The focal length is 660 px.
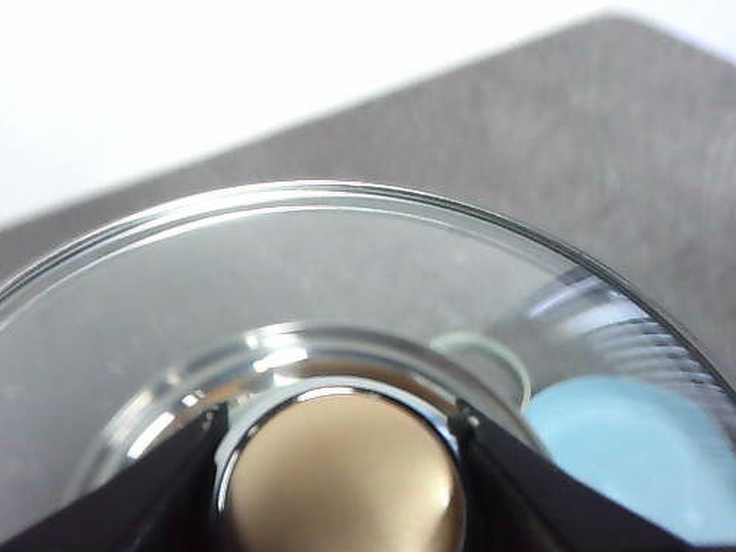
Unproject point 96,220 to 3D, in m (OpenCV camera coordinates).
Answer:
(-0.277, -0.057, 0.667)

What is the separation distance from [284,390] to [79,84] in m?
0.596

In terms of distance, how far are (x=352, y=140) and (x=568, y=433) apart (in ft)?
1.532

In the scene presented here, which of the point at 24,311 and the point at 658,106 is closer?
the point at 24,311

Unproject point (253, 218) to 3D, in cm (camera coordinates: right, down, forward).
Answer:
(-3.4, -1.7, 19.7)

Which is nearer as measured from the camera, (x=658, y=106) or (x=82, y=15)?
(x=82, y=15)

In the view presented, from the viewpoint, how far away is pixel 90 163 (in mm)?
669

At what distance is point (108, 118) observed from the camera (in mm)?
649

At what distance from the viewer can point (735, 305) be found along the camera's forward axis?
60.7 cm

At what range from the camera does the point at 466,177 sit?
2.420 feet

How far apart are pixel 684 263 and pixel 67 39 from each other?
1.978 feet

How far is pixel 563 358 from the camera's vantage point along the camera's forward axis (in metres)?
0.213

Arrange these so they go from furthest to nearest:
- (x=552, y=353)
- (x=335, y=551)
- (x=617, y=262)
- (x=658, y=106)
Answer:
(x=658, y=106) → (x=617, y=262) → (x=552, y=353) → (x=335, y=551)

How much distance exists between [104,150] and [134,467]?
0.635m

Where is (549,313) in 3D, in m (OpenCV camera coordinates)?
(0.056, 0.012, 0.206)

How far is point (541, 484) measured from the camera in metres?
0.096

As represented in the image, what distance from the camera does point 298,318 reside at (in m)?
0.216

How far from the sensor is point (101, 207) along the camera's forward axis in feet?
2.232

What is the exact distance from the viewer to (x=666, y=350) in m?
0.184

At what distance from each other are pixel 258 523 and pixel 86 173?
2.153ft

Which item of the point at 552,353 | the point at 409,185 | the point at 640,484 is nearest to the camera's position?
the point at 552,353

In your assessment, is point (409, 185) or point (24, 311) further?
point (409, 185)

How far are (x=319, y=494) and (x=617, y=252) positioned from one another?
24.26 inches
